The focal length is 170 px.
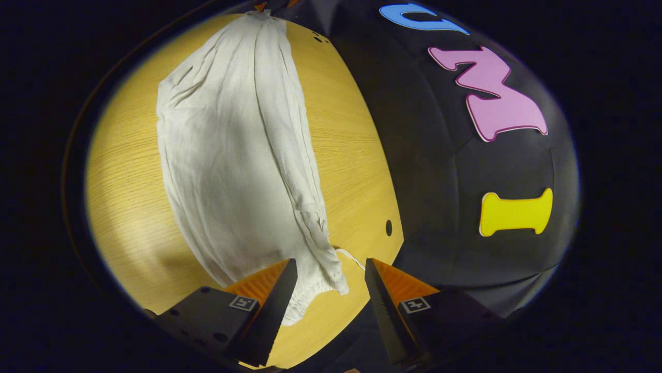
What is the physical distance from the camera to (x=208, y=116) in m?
0.128

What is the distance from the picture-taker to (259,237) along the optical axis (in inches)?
6.27

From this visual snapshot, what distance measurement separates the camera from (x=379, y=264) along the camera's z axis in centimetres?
12.3

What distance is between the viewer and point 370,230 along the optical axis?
0.365 meters

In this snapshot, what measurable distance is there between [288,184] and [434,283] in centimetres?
72.2

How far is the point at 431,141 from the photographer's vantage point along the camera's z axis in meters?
0.392

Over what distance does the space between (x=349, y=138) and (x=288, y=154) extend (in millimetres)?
212

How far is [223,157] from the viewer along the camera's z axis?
0.143 m

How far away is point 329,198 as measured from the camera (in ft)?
0.874

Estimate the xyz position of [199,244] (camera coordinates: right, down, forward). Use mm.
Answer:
(-123, 56, 109)

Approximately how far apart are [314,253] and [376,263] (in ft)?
0.347

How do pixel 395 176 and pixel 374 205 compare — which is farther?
pixel 395 176

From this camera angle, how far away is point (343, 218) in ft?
0.949

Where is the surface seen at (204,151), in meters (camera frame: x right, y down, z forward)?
(-0.130, -0.046, 0.127)

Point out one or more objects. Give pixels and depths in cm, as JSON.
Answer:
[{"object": "gathered waistband", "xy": [315, 290], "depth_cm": 19.8}]

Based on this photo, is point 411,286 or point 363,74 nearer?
point 411,286

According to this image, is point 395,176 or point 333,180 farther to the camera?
point 395,176

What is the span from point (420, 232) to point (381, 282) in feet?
1.687
